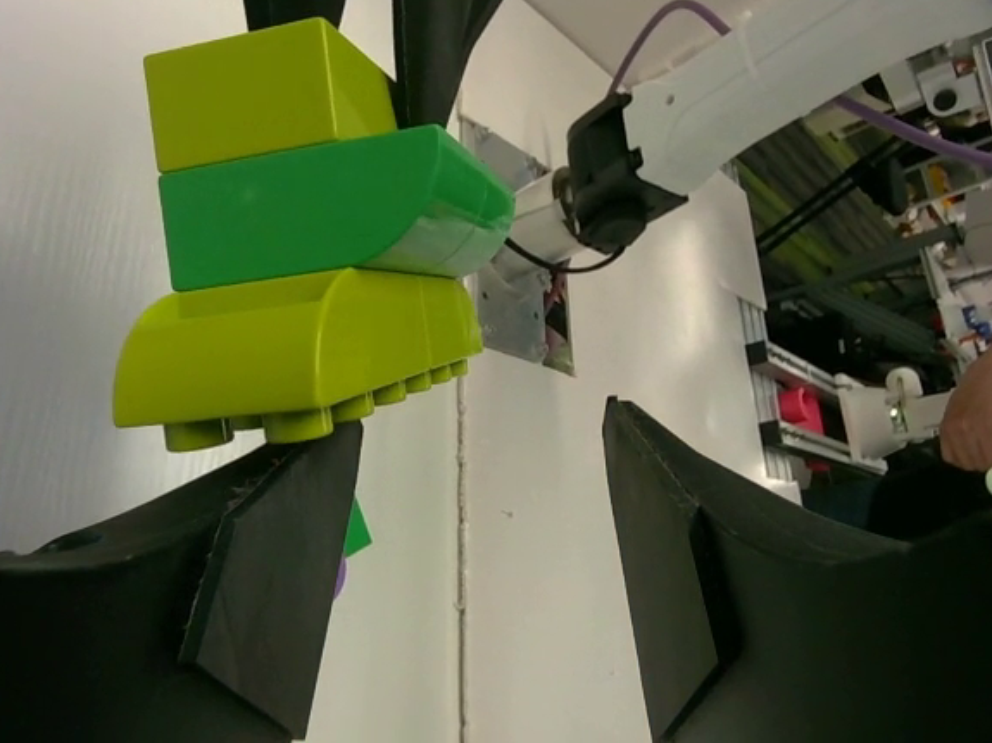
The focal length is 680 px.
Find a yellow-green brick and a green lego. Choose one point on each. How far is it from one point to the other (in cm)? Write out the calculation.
Yellow-green brick: at (285, 87), depth ≈ 10.3 cm
Green lego: at (401, 200), depth ≈ 10.1 cm
Difference in the image plane ≈ 2.5 cm
Depth difference = 10.3 - 10.1 = 0.2 cm
Total distance = sqrt(difference in the image plane^2 + depth difference^2) = sqrt(2.5^2 + 0.2^2) = 2.5 cm
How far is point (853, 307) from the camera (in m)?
2.857
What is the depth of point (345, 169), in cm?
10.2
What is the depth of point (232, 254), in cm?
10.5
